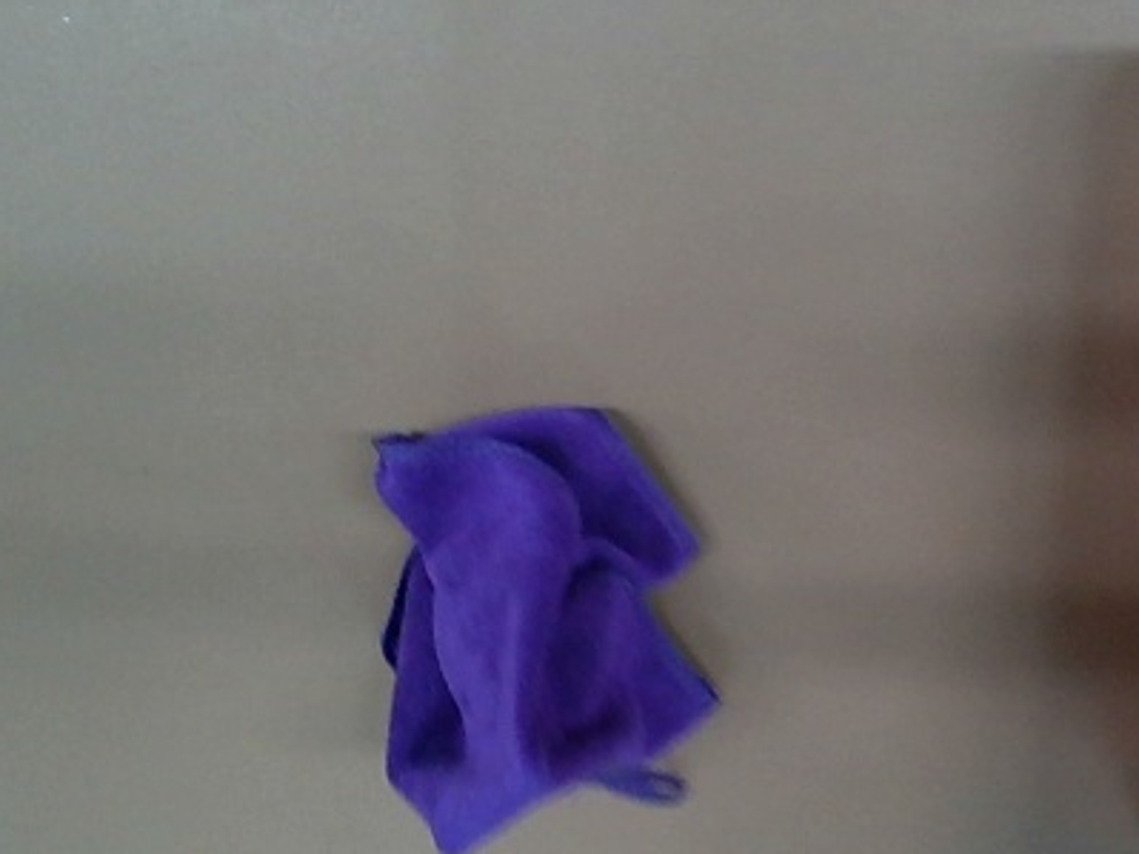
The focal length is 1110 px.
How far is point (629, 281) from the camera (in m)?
0.36
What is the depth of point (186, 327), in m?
0.38
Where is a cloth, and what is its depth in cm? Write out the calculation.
Location: (529, 624)
Edges: (516, 413), (557, 791)
Size in pixels = √((557 − 516)² + (791 − 413)²) = 380 px
Physical size ≈ 12.5 cm
Depth = focal length × physical size ÷ size in pixels = 1110 × 12.5 ÷ 380 = 36.5 cm
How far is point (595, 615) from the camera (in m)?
0.37
